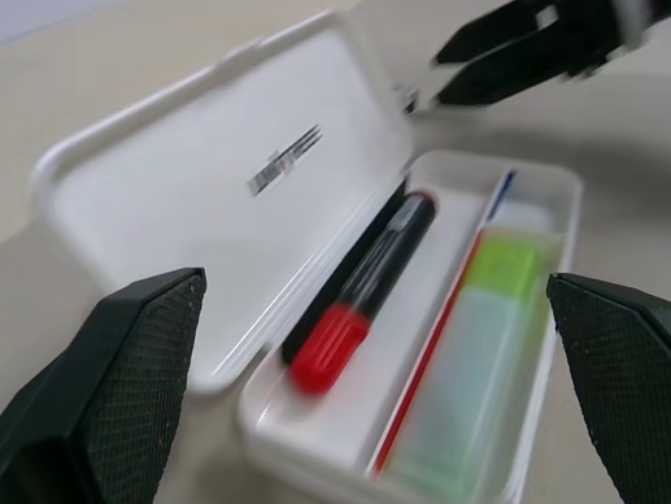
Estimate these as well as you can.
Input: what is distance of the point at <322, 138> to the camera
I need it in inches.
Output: It's about 9.6 inches away.
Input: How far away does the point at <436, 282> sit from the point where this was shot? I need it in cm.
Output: Looks like 23.1 centimeters.
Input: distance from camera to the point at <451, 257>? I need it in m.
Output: Roughly 0.245 meters.
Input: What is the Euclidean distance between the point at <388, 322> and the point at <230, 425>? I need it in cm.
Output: 7.5 centimeters
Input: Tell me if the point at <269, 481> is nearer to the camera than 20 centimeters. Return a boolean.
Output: True
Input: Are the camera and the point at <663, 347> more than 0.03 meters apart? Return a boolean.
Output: True
